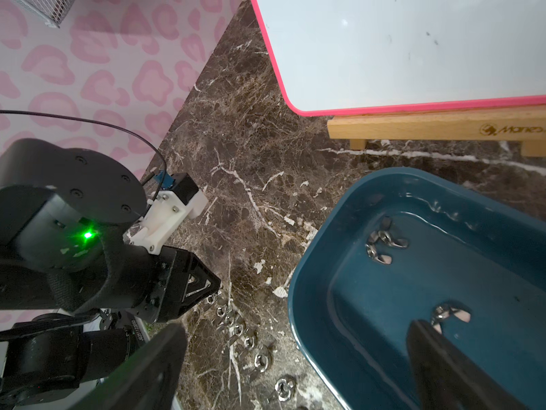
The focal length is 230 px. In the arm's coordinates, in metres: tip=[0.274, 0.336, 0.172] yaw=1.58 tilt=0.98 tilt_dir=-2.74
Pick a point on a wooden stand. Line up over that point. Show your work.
Wooden stand: pixel (463, 124)
Going straight down, the gripper lands at: (372, 324)
Error right in the image ≈ 0.099 m
Error up in the image ≈ 0.137 m
Image right, in the arm's axes = (cos(yaw), sin(yaw)) = (cos(1.58), sin(1.58)) = (-0.009, 1.000)
Image up, in the arm's axes = (-sin(yaw), cos(yaw)) = (-1.000, -0.009)
Move = error right × image right + error up × image up = 0.099 × (-0.009, 1.000) + 0.137 × (-1.000, -0.009) = (-0.138, 0.098) m
New position = tip + move = (0.274, 0.336) + (-0.138, 0.098) = (0.136, 0.434) m
Length of the move = √((-0.138)² + 0.098²) = 0.169 m
Already lined up (within 0.02 m)? 0.169 ≥ 0.02, so no
